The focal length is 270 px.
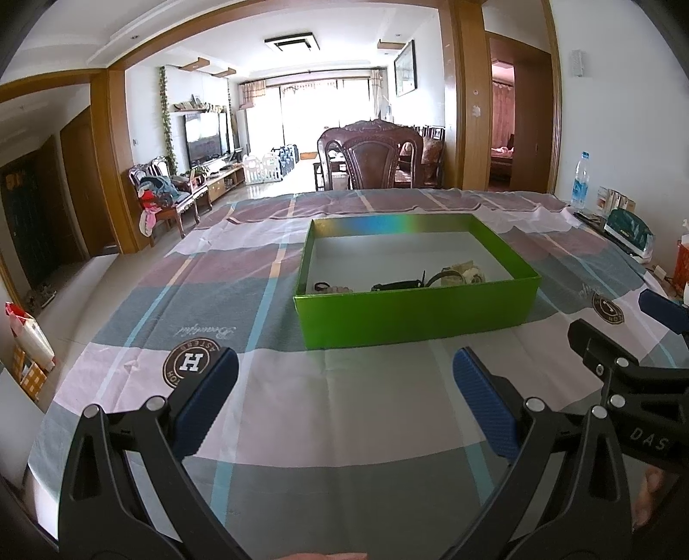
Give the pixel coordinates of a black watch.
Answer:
(398, 284)

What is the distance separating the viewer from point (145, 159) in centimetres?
246.4

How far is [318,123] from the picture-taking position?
16.337 feet

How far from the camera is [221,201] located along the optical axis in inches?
146.23

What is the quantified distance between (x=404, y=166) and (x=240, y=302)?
2.727m

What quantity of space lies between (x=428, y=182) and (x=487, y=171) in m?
0.653

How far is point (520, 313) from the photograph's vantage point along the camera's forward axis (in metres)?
0.267

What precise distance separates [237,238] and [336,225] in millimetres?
264

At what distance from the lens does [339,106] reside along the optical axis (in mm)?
4793

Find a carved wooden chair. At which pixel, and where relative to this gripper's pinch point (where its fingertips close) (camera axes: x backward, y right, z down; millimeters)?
(370, 157), offset (-900, 105, -519)

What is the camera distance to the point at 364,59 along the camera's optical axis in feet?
12.887

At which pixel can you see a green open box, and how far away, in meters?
(413,316), 0.257 meters

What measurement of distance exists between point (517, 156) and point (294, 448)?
365.4cm

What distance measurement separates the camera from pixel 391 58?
3.811 meters

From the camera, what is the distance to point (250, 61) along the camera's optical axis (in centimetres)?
345.9

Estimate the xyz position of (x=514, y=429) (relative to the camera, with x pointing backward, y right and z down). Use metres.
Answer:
(-0.057, 0.051, 0.047)

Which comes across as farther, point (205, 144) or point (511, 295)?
point (205, 144)

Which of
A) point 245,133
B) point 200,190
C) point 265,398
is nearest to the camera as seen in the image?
point 265,398

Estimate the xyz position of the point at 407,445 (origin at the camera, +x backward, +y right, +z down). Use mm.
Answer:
(-180, 51, 141)

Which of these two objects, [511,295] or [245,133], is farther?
[245,133]
